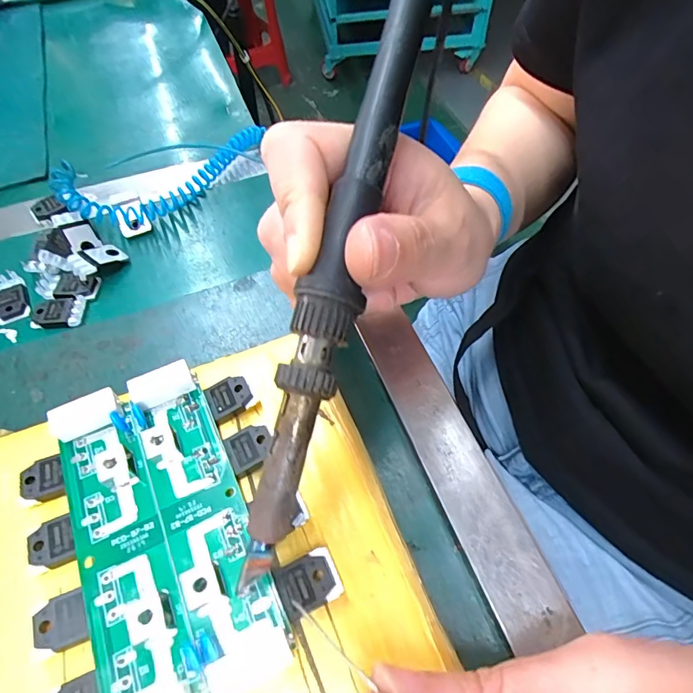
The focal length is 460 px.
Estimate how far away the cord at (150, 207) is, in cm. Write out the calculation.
Endpoints: (49, 183), (260, 144)
Physical size ~ 12.8 cm
Apparent size = sqrt((260 - 49)**2 + (183 - 144)**2) = 215 px
Depth = focal length * physical size / apparent size = 460 * 12.8 / 215 = 27.4 cm
